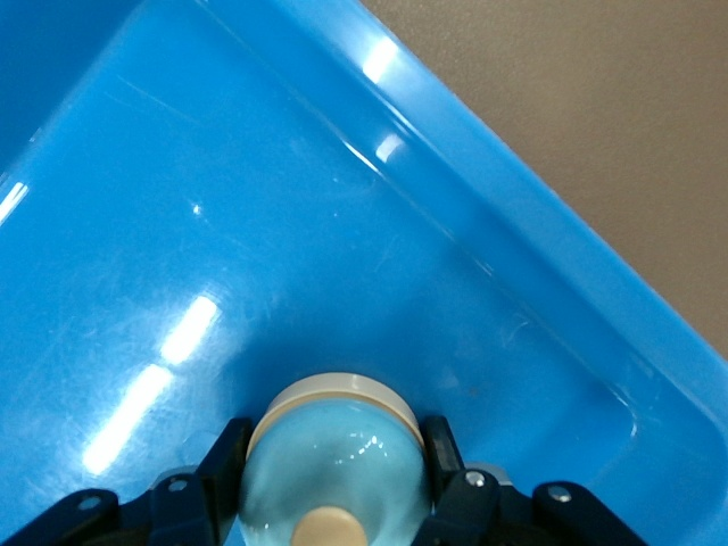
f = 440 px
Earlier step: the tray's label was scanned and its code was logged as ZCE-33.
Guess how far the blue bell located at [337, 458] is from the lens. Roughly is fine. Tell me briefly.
Somewhere near 12 cm.
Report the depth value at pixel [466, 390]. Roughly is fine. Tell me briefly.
15 cm.
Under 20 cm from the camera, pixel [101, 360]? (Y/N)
Y
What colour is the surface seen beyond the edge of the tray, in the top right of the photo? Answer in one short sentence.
The surface beyond the tray is brown.
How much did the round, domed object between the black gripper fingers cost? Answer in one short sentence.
The photo doesn't show what it cost, so I can't tell.
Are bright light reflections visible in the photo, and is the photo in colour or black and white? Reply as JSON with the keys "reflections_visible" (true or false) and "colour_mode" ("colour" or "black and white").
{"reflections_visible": true, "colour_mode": "colour"}
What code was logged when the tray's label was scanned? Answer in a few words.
The code was ZCE-33.
